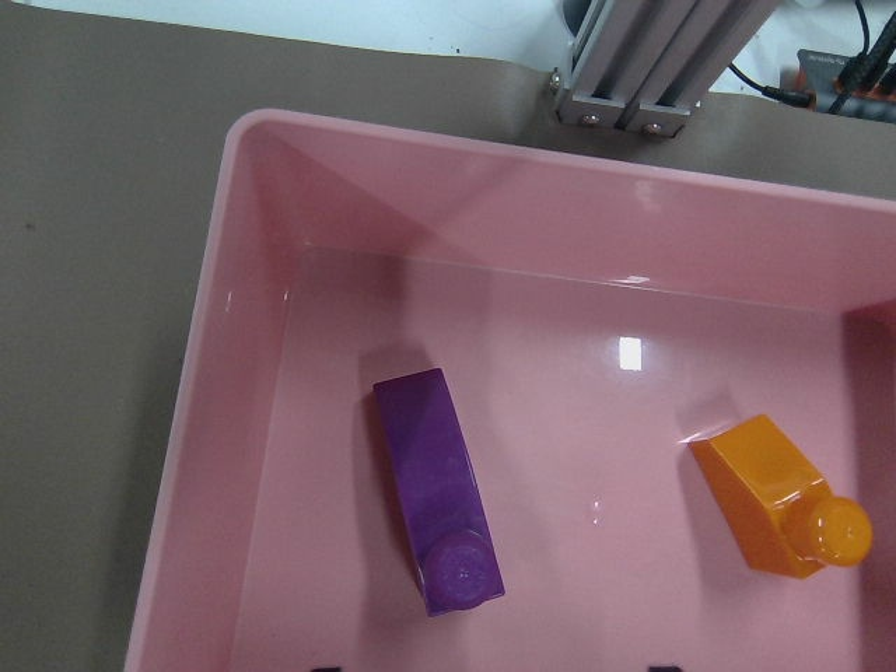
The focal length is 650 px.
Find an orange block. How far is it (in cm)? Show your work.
Position in the image: (791, 528)
Endpoints: (748, 420), (821, 567)
Apparent size = √((821 − 748)² + (567 − 420)²) = 164 px
Actual size ≈ 6.6 cm
Depth = focal length × actual size ÷ apparent size = 650 × 6.6 ÷ 164 = 26.2 cm
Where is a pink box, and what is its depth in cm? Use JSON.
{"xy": [611, 311], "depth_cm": 32.2}
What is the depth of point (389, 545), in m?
0.29
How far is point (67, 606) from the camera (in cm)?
27.5
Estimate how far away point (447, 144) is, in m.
0.22
